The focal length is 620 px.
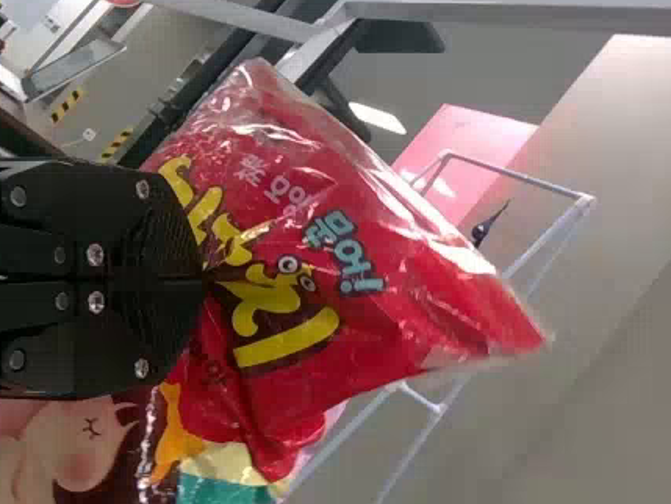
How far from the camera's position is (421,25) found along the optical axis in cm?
174.3

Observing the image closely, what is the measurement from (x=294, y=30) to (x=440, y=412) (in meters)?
1.013

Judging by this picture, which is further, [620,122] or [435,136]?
[435,136]

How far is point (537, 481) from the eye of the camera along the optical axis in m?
1.313

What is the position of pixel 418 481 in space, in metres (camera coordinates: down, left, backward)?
(0.538, -0.194, -1.410)

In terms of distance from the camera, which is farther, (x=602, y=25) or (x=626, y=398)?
(x=626, y=398)

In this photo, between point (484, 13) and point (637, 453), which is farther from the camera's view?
point (637, 453)

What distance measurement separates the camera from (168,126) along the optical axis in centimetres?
164.5

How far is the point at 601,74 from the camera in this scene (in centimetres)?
180.8

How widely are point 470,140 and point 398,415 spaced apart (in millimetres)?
1023

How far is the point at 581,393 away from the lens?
128.5 centimetres

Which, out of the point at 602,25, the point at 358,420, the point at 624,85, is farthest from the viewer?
the point at 624,85

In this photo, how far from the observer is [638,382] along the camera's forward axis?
1.368 metres

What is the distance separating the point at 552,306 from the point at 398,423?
49.4 centimetres

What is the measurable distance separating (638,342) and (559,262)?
28.0cm

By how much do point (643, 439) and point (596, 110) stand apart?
92.9 cm

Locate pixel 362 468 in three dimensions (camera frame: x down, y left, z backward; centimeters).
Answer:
(55.6, -6.9, -155.9)

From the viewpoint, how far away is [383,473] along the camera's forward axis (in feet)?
4.919

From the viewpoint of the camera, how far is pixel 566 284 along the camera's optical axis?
4.716 feet

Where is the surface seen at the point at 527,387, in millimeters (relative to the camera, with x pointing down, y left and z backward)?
(308, -436, -1351)

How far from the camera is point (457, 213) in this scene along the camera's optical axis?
1906mm

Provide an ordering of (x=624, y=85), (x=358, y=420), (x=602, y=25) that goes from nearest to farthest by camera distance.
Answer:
(x=602, y=25)
(x=358, y=420)
(x=624, y=85)

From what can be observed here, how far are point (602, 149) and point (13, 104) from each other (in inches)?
54.78
